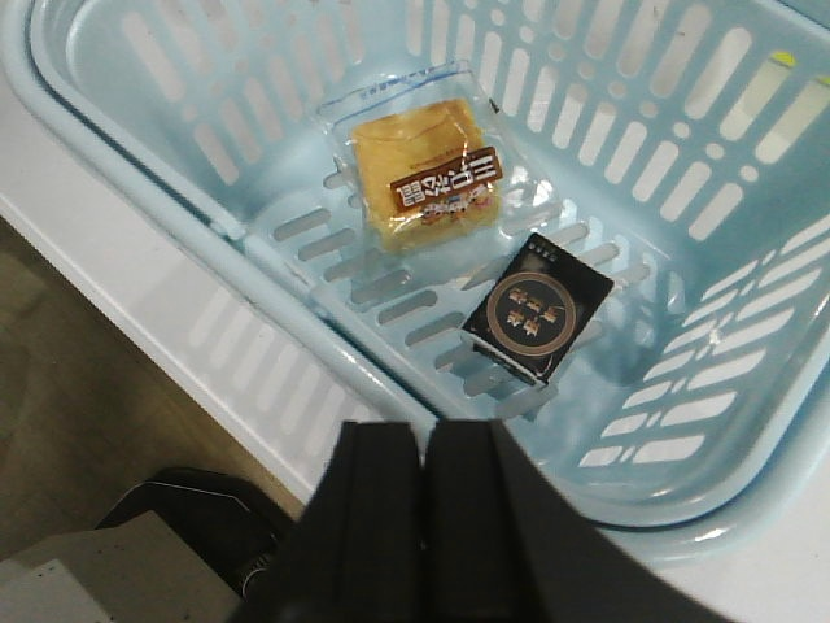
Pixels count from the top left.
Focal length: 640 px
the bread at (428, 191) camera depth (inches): 14.0
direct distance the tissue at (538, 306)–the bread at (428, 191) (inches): 3.5
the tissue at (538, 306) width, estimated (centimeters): 5.3
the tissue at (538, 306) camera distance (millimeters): 353
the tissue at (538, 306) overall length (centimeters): 7.4
